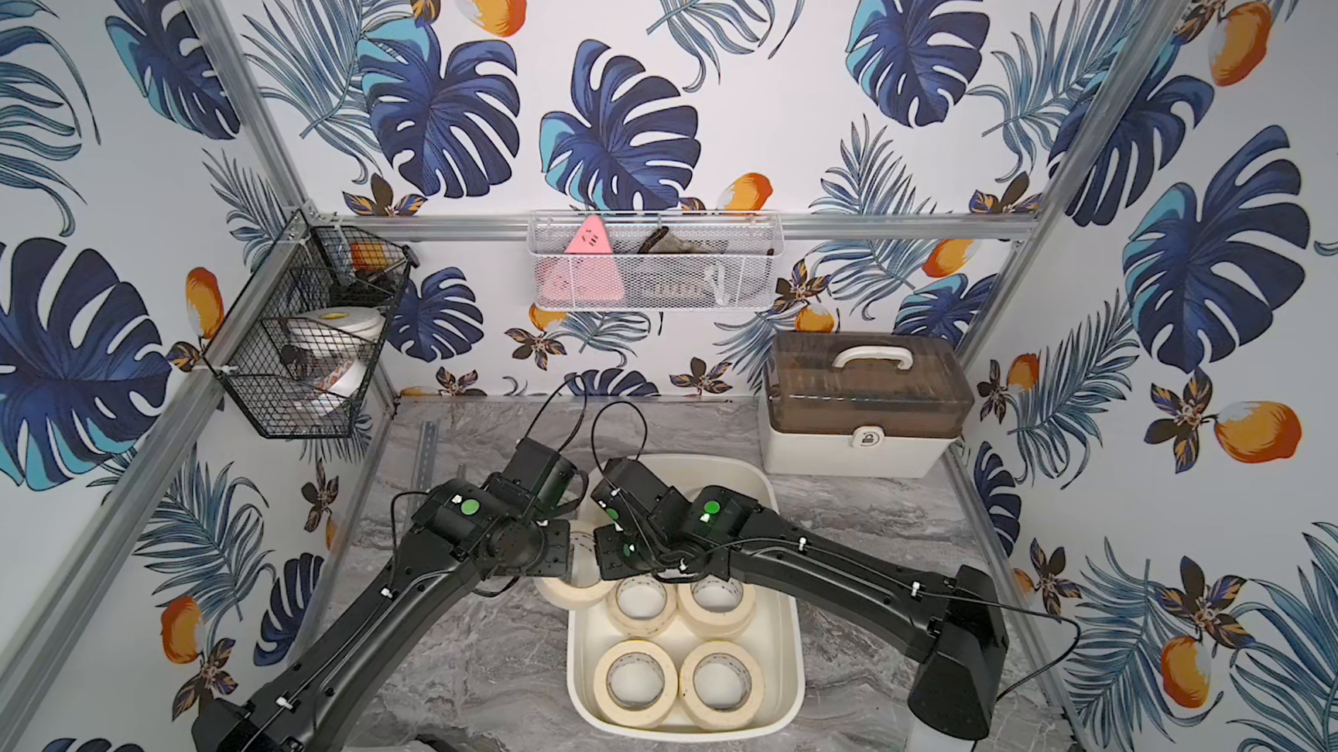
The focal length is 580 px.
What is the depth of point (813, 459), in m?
1.06
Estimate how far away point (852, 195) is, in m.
0.93
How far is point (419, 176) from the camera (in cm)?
90.0
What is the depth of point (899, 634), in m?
0.47
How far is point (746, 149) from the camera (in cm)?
87.3
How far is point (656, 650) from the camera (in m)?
0.82
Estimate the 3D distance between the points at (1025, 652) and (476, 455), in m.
1.01
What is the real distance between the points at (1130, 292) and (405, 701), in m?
1.17
